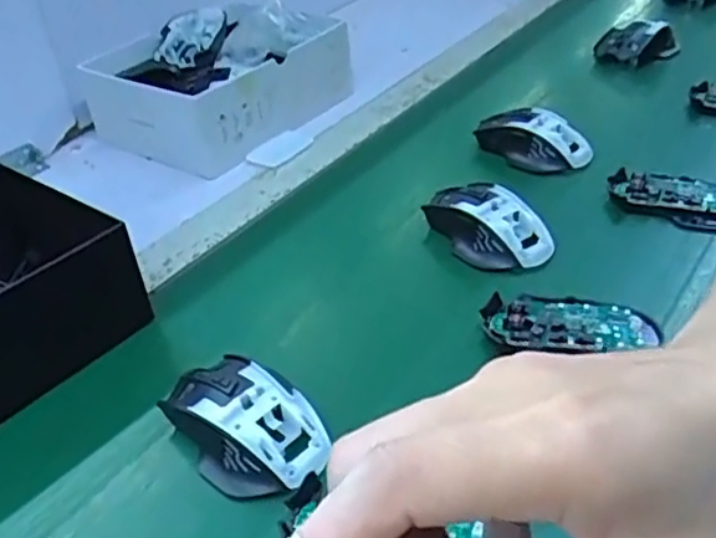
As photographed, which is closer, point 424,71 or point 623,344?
point 623,344

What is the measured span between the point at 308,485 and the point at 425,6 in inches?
34.00

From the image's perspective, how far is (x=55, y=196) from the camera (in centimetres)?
55.9

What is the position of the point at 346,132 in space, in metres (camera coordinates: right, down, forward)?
(-0.013, -0.147, 0.787)

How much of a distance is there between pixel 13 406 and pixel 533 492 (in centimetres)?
44.4

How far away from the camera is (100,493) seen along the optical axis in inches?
16.98

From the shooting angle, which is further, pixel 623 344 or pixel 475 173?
pixel 475 173

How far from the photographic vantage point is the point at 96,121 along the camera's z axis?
2.658 ft

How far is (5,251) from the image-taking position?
0.62 metres

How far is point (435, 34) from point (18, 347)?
2.460ft

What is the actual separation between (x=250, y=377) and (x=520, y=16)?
0.84 meters

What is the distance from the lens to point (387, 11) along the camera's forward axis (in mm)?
1061

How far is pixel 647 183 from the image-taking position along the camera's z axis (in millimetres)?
622

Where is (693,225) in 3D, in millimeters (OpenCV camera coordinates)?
(270, -35, 596)

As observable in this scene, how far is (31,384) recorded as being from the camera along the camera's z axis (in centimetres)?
50.6

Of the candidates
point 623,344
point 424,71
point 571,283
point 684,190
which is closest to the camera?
point 623,344

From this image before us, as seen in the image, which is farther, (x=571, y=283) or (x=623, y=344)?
(x=571, y=283)

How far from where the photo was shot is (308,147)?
76.1 cm

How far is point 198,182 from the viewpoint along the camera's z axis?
0.73 m

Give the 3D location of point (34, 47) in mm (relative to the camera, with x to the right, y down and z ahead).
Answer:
(-358, -245, 804)

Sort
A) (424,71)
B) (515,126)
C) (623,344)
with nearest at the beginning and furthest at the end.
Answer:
1. (623,344)
2. (515,126)
3. (424,71)

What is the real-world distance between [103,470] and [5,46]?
55.8 centimetres

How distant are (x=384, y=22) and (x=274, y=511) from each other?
80.9 cm
